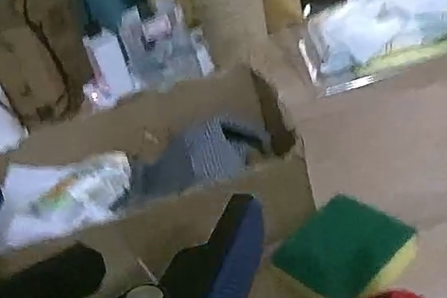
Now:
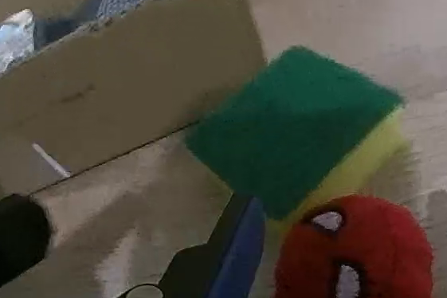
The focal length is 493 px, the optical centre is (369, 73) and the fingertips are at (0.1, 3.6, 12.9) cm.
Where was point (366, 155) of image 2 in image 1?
[394, 268]
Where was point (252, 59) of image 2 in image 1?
[308, 205]
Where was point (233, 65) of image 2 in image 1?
[296, 210]
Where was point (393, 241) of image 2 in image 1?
out of view
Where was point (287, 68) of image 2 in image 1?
[334, 210]
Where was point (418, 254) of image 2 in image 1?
out of view
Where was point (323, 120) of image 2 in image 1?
[364, 245]
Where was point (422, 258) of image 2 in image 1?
out of view
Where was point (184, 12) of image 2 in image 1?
[270, 175]
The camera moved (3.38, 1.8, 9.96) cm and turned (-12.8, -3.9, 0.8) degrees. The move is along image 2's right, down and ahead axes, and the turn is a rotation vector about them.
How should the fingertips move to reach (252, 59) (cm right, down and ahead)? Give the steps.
Match in image 1: (308, 205)
Lens distortion: small
With the camera's turn undone = (308, 205) rotated by (12.8, 3.9, -0.8) degrees = (344, 92)
Disparity in x = 344 - 252 = 92 px
Pixels from centre = 344 - 369 = -25 px
Depth = (focal length * move right - pixels from centre * move ahead) / disparity = (493 * 3.38 - (-25) * 9.96) / 92 = (1666.34 - (-249)) / 92 = 1915.34 / 92 = 20.8 cm
Right of the camera = (x - centre x) * depth / focal length = (252 - 369) * 20.8 / 493 = -4.9 cm
Down from the camera = (y - centre y) * depth / focal length = (59 - 73) * 20.8 / 493 = -0.6 cm
From the fingertips = (right, down, depth) - fingertips = (-4.9, -0.6, 20.8) - (0.1, 3.6, 12.9) = (-5.0, -4.2, 7.9) cm
Between the fingers? no
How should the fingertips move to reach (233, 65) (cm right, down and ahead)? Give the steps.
Match in image 1: (296, 210)
Lens distortion: small
With the camera's turn undone = (296, 210) rotated by (12.8, 3.9, -0.8) degrees = (333, 97)
Disparity in x = 333 - 233 = 100 px
Pixels from centre = 333 - 369 = -36 px
Depth = (focal length * move right - pixels from centre * move ahead) / disparity = (493 * 3.38 - (-36) * 9.96) / 100 = (1666.34 - (-358.56)) / 100 = 2024.9 / 100 = 20.2 cm
Right of the camera = (x - centre x) * depth / focal length = (233 - 369) * 20.2 / 493 = -5.6 cm
Down from the camera = (y - centre y) * depth / focal length = (65 - 73) * 20.2 / 493 = -0.3 cm
From the fingertips = (right, down, depth) - fingertips = (-5.6, -0.3, 20.2) - (0.1, 3.6, 12.9) = (-5.7, -3.9, 7.3) cm
Between the fingers? no
